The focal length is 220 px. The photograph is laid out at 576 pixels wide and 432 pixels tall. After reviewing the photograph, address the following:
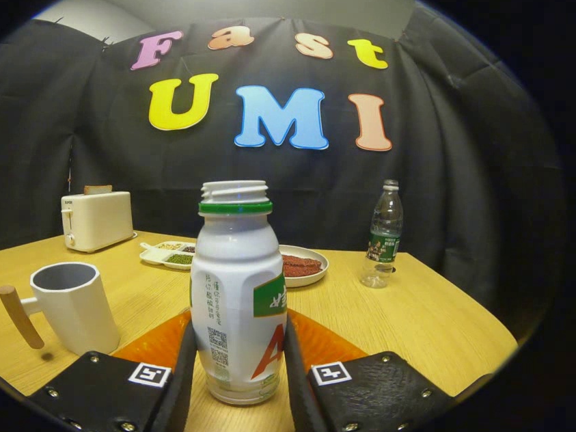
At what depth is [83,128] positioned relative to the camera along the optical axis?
58.4cm

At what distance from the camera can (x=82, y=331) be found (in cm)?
10.6

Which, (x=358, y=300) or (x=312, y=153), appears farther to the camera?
(x=312, y=153)

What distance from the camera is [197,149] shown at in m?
0.718

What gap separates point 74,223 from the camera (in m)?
0.364

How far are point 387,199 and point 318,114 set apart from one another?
0.534m

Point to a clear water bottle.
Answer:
(383,236)

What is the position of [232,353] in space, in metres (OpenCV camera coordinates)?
(-0.024, 0.081, 0.093)

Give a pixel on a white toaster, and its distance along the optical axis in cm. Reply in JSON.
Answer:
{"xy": [96, 220], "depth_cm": 41.2}

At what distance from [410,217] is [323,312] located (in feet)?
2.264

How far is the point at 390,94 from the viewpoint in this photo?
75.8 centimetres

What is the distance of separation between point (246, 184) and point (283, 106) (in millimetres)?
774

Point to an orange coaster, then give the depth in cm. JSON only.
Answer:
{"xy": [326, 345], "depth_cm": 9.5}

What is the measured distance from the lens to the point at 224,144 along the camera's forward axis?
28.68 inches

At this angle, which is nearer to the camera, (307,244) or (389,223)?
(389,223)

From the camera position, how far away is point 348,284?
41.0 centimetres

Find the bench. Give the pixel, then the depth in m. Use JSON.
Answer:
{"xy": [415, 317], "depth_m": 0.273}

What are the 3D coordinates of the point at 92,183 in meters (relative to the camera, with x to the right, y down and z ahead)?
(-0.769, -0.165, 0.639)

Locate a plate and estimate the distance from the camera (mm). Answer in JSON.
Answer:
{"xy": [322, 271], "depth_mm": 400}

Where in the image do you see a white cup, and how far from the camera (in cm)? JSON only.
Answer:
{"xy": [73, 304], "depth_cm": 10.5}

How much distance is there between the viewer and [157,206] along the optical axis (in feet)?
2.373

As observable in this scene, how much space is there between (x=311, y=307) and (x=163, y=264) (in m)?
0.321
